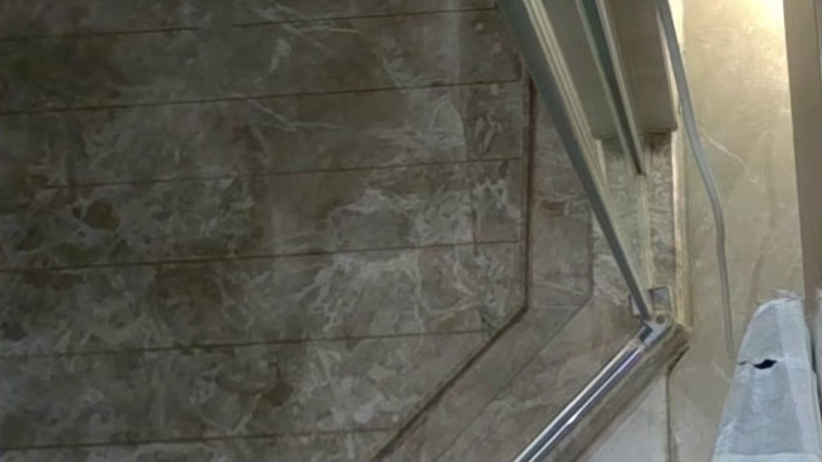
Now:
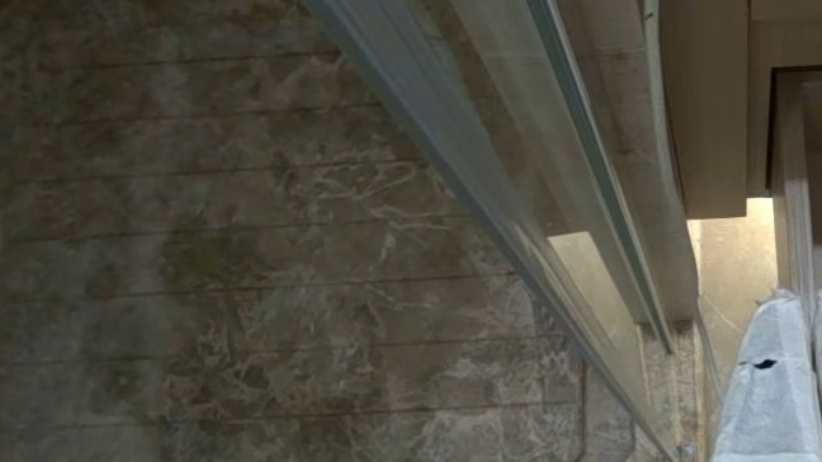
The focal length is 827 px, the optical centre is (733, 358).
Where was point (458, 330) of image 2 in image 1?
[366, 155]
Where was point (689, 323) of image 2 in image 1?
[666, 136]
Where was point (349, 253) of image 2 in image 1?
[230, 64]
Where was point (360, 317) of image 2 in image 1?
[241, 142]
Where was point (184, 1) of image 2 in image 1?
out of view
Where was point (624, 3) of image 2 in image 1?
out of view
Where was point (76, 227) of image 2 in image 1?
out of view
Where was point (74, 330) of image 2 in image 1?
out of view
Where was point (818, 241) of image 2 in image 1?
out of view
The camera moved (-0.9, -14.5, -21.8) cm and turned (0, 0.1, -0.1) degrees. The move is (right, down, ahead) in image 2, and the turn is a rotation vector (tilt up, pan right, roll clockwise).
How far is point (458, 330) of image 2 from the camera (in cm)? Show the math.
Match in image 1: (366, 155)
Lens distortion: small
Without the rotation = (366, 155) rotated by (0, -0.1, 0.1) degrees = (365, 154)
Parallax in y = 154 - 330 = -176 px
Pixels from centre = 154 - 358 = -204 px
Depth = (focal length * move down - pixels from centre * move ahead) / parallax = (827 * (-14.5) - (-204) * (-21.8)) / (-176) = (-11991.5 - 4447.2) / (-176) = -16438.7 / (-176) = 93.4 cm
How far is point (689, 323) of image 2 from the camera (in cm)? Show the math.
Match in image 1: (666, 136)
Lens distortion: small
Without the rotation = (666, 136) rotated by (0, -0.1, 0.1) degrees = (665, 136)
Parallax in y = 136 - 323 = -187 px
Pixels from centre = 136 - 358 = -222 px
Depth = (focal length * move down - pixels from centre * move ahead) / parallax = (827 * (-14.5) - (-222) * (-21.8)) / (-187) = (-11991.5 - 4839.6) / (-187) = -16831.1 / (-187) = 90.0 cm
